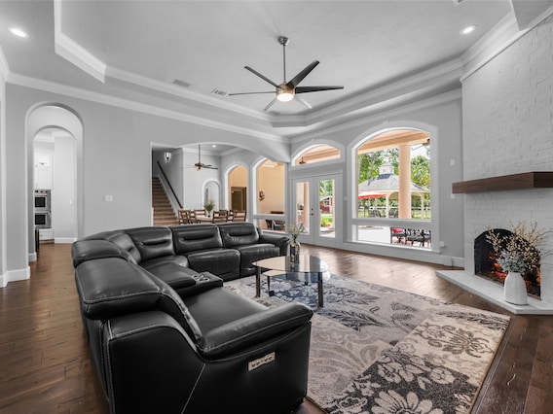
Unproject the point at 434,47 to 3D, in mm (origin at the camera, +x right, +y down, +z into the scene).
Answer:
(2412, -2438, 4128)

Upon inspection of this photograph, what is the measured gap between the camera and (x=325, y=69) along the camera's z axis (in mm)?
4773

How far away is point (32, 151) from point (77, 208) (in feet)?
6.17

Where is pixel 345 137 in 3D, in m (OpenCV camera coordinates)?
(1.79, -1.81, 7.10)

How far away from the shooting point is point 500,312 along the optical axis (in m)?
2.97

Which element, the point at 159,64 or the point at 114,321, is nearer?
the point at 114,321

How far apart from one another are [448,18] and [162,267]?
4666 millimetres

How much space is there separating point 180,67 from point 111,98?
1.64m

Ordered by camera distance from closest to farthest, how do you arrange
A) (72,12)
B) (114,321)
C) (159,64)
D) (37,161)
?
(114,321), (72,12), (159,64), (37,161)

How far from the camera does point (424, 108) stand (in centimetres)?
553

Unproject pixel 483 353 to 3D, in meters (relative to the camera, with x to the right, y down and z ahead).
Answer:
(1.66, 1.18, 2.17)

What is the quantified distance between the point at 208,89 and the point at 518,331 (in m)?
5.88

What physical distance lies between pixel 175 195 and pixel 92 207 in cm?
607

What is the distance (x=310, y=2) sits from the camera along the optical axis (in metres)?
3.18

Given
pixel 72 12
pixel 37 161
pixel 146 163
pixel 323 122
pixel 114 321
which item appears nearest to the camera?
pixel 114 321

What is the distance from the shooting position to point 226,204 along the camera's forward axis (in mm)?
11760

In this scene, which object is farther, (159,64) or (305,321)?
(159,64)

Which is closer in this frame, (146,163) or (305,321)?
(305,321)

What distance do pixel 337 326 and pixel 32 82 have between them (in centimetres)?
572

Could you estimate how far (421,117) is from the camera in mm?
5600

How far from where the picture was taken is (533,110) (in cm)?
329

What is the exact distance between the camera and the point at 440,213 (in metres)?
5.37

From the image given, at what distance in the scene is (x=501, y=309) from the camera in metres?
3.05
